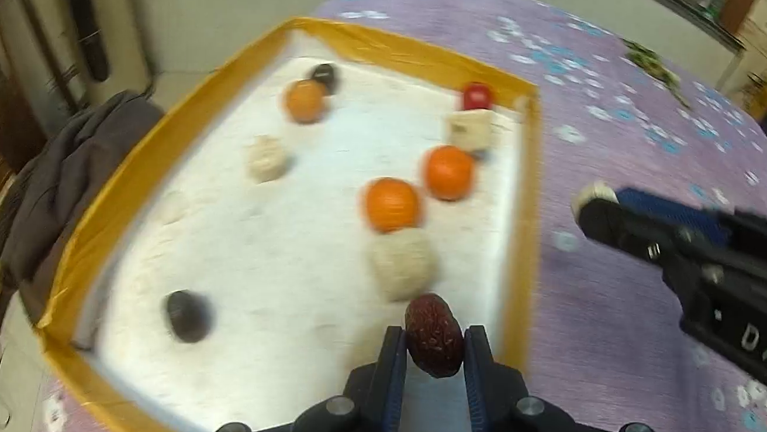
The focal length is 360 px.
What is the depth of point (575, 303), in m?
0.21
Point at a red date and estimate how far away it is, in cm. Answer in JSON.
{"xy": [433, 332], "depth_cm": 11.9}
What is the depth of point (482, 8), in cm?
42.6
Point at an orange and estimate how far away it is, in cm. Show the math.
Pixel: (449, 166)
Endpoints: (447, 200), (450, 146)
Apparent span = sqrt((450 - 447)^2 + (200 - 146)^2) = 54 px
Actual span: about 3.4 cm
Distance from the camera = focal length * actual span / apparent span = 360 * 3.4 / 54 = 22.7 cm
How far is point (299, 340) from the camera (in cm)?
16.5
